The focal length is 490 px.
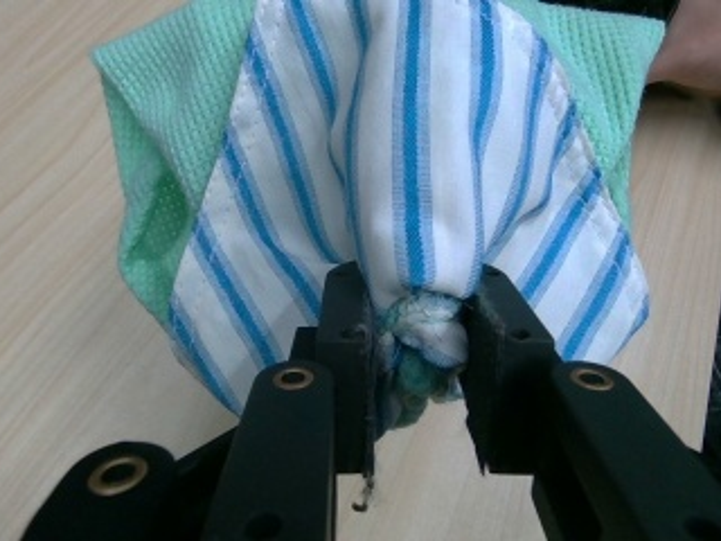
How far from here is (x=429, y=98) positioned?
0.087 m

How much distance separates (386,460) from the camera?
8.70 inches

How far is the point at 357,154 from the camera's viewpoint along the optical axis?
89 mm

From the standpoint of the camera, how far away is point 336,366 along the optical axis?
2.98 inches

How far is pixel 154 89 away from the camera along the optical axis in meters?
0.117

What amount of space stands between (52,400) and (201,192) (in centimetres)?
16.1

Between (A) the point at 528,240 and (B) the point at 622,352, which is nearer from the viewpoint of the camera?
(A) the point at 528,240

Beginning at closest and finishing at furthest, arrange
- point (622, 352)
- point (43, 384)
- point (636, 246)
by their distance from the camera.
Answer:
point (43, 384)
point (622, 352)
point (636, 246)

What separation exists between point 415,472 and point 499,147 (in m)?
0.172

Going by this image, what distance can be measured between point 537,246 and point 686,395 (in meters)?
0.214

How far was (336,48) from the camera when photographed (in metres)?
0.102

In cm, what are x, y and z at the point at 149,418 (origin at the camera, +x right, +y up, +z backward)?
(-9.3, -6.5, -21.6)

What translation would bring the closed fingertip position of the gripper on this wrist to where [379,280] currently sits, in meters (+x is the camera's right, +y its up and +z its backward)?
(-0.008, 0.006, 0.025)

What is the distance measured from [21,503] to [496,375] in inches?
8.38

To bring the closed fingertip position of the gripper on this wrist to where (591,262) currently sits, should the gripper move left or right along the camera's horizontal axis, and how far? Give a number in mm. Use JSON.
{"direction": "right", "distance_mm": 39}

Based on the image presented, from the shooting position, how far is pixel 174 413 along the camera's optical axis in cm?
21.8

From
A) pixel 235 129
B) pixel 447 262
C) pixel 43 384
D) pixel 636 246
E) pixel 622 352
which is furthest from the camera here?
pixel 636 246

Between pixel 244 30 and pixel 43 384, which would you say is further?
pixel 43 384

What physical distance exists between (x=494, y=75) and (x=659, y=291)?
243mm

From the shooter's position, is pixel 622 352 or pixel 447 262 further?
pixel 622 352

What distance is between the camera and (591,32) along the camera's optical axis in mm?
112

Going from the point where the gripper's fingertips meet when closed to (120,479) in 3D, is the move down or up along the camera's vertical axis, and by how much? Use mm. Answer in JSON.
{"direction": "down", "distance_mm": 17}

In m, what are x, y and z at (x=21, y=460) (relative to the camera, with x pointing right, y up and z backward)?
(-0.140, -0.079, -0.203)

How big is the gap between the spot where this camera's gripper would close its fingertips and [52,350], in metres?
0.188

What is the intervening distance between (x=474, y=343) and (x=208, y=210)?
0.063 m

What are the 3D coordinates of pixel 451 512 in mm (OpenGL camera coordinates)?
(41, -108, -216)

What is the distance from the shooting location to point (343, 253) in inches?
4.31
